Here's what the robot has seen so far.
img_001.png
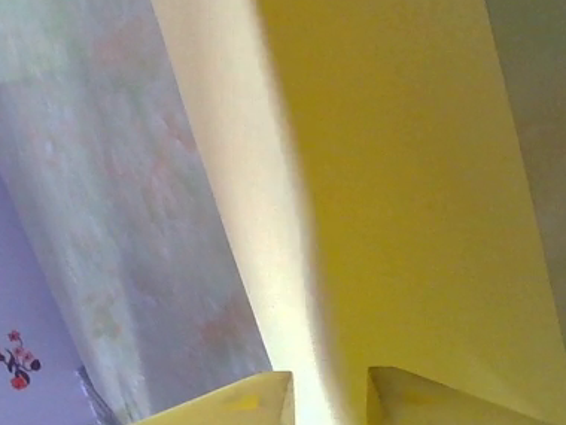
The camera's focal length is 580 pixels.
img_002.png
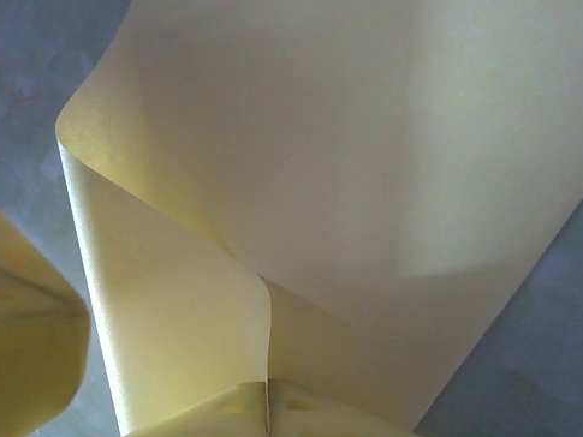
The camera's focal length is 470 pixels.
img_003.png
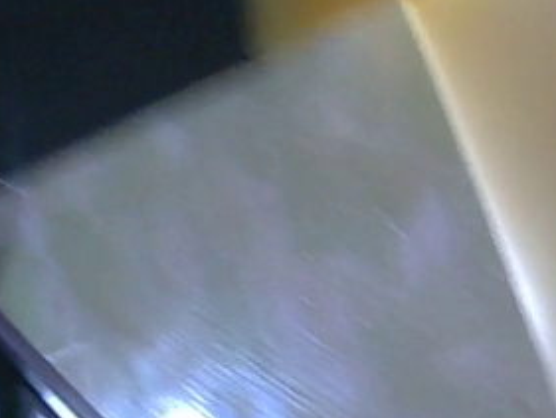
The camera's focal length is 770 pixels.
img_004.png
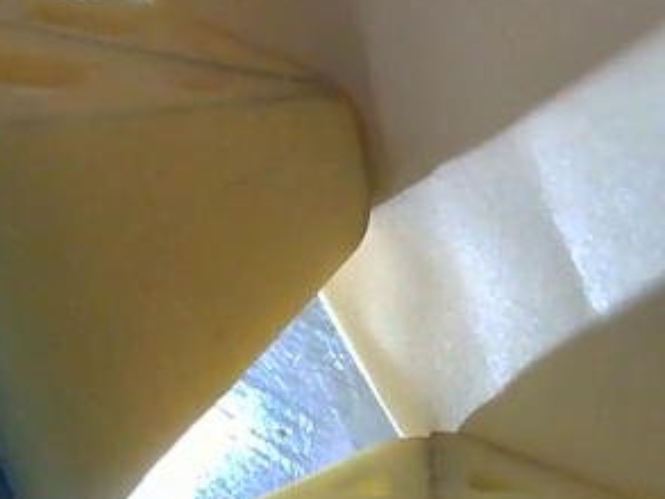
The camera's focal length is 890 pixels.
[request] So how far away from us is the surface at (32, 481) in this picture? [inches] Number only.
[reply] 2.7
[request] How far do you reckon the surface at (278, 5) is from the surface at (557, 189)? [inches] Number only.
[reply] 1.4
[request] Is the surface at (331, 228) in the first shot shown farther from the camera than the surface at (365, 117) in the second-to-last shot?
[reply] No
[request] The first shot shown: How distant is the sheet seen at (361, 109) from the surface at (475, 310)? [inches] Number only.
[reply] 1.4
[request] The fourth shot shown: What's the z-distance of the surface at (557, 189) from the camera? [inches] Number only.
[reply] 2.8
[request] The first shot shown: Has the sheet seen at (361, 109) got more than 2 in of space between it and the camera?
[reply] Yes
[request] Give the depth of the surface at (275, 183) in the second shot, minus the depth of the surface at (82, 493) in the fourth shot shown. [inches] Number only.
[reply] 0.9
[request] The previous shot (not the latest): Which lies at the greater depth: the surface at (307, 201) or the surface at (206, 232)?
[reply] surface at (206, 232)
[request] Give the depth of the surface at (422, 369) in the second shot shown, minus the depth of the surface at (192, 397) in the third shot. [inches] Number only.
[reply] -4.9
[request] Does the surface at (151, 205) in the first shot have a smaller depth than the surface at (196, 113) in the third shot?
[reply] No
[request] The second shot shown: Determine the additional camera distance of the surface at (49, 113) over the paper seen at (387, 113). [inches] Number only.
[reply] 1.3
